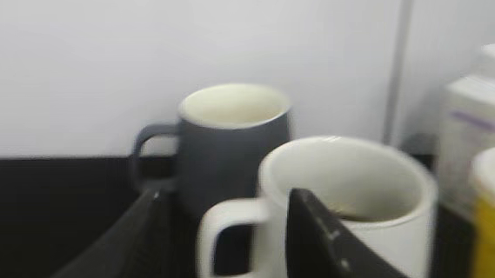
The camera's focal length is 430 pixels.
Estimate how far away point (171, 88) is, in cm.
39.0
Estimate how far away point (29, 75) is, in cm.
38.9
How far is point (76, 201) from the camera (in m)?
0.341
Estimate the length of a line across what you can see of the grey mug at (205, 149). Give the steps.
True span ≈ 10.4 cm
Edge pixels: (177, 196), (246, 83)
Span in the image = √((246 - 177)² + (196 - 83)²) = 132 px
